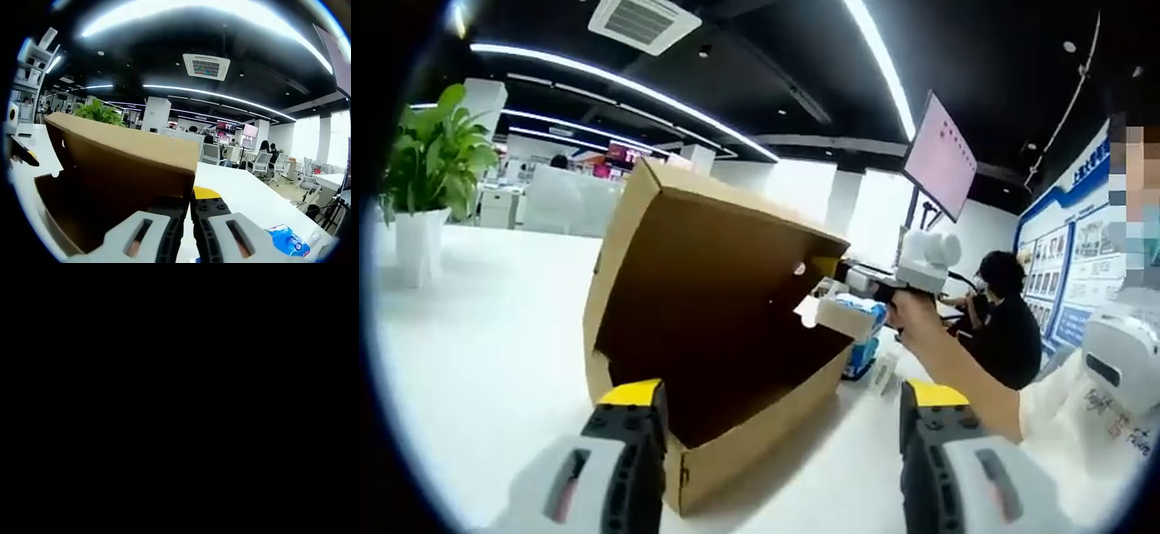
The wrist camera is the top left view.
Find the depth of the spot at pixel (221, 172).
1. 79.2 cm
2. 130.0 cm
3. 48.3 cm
1
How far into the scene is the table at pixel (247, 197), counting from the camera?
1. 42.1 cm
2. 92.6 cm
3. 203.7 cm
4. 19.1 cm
1
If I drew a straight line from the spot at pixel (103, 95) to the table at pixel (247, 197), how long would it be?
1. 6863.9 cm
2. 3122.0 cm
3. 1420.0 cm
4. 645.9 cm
4
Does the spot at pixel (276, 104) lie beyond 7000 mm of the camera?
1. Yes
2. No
2
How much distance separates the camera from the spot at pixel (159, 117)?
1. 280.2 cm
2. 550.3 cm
2
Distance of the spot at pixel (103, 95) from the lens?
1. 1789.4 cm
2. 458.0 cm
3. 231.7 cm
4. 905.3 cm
2
